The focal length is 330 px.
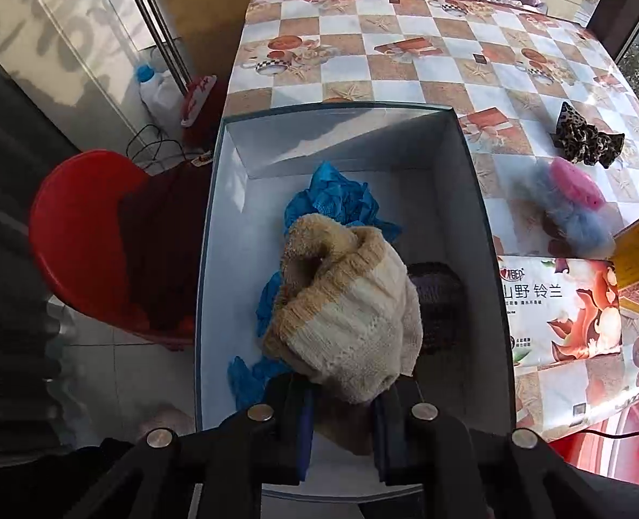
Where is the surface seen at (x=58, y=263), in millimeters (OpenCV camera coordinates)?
(-425, 4, 416)

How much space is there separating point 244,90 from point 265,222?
0.697ft

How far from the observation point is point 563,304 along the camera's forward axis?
0.220m

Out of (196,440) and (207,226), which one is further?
(207,226)

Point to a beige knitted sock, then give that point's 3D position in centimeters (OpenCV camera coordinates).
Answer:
(348,313), at (0.8, 1.4, 8.7)

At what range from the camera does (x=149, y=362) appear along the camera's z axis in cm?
86.8

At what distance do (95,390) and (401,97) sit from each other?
3.785 feet

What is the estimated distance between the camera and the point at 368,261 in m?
0.092

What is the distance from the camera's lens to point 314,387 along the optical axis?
90 millimetres

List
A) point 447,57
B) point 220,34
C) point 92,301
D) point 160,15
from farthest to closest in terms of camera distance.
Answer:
1. point 220,34
2. point 160,15
3. point 92,301
4. point 447,57

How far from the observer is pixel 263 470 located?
0.206 ft

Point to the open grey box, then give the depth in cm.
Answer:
(489, 243), 21.1 cm

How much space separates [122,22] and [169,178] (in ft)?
2.464

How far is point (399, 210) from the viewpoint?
0.327m

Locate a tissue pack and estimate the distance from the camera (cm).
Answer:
(564, 308), 21.9 cm

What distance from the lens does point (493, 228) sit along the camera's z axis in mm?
317

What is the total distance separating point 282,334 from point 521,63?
581 mm

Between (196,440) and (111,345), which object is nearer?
(196,440)

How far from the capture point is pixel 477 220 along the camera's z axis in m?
0.228

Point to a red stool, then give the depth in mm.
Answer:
(79, 243), 468 mm

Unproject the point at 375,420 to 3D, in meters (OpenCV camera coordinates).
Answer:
(0.015, 0.044, 0.082)
